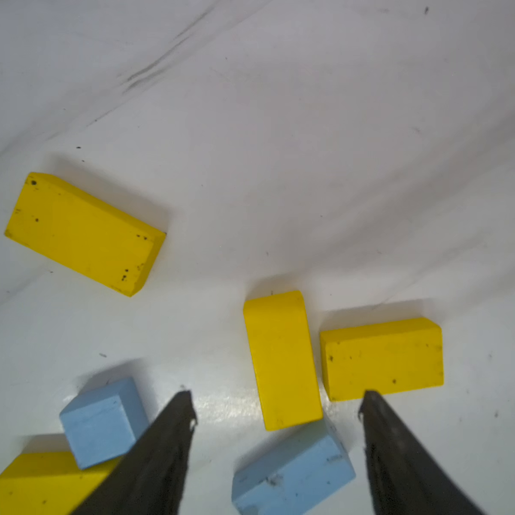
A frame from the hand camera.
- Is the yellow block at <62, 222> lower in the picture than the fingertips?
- No.
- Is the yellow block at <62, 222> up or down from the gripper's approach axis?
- You'd move up.
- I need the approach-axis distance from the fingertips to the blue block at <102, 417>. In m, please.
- About 0.026 m along the axis.
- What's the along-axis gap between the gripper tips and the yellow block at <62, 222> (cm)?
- That'd be 5.6 cm.
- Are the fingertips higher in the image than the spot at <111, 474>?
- Yes.
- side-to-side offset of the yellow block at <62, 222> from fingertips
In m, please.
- I'd say 0.095 m to the left.
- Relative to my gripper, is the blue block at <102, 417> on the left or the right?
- Left!
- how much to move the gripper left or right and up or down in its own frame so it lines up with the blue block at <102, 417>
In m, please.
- Move 0.083 m to the left and 0.042 m down.
